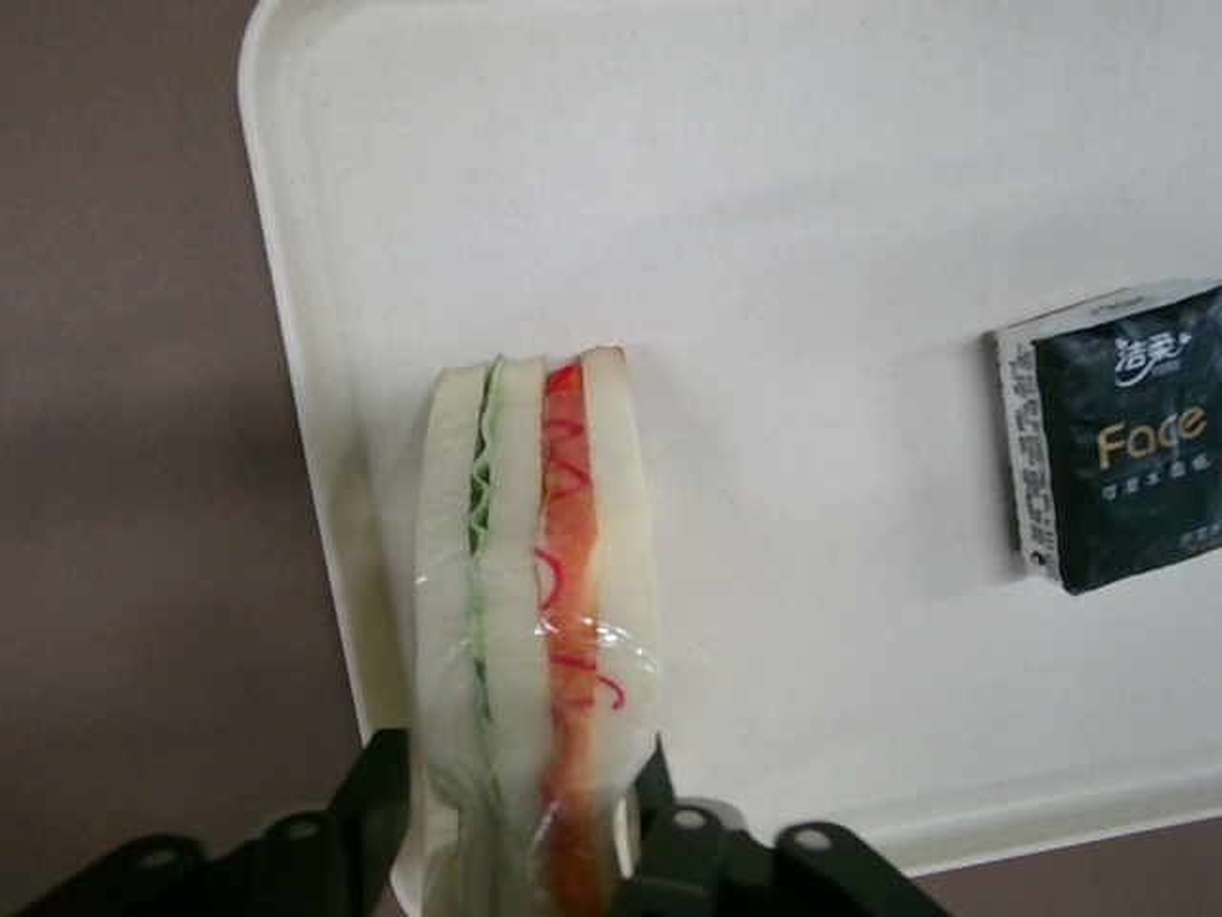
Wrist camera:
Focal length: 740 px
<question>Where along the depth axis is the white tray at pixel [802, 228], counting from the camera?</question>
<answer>I'd say 7.7 inches.</answer>
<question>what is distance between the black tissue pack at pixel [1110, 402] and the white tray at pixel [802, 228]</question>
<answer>My estimate is 3.5 inches.</answer>
